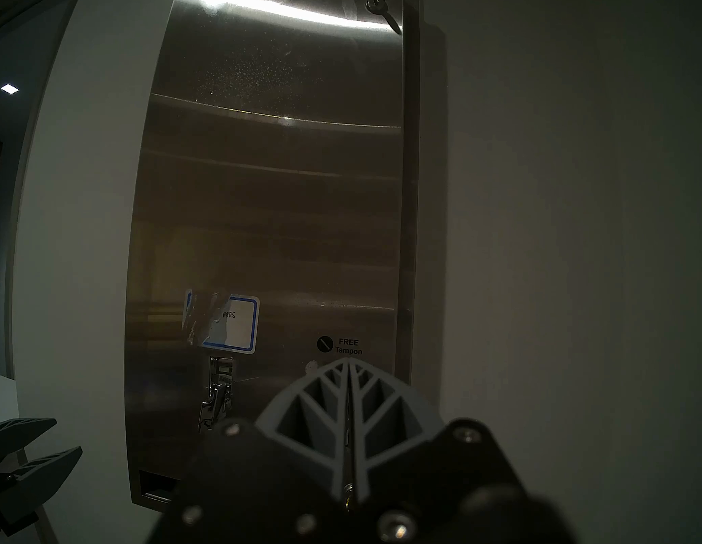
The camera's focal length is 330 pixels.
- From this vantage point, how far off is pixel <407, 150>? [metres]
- 0.382 m.
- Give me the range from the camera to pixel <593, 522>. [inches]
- 13.1 in.
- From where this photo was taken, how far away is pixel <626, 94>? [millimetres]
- 360 mm.
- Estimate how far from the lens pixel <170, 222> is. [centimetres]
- 34.9 cm.
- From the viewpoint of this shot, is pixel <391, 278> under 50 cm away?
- Yes.
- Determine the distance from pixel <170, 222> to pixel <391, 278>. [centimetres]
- 24.7 cm.
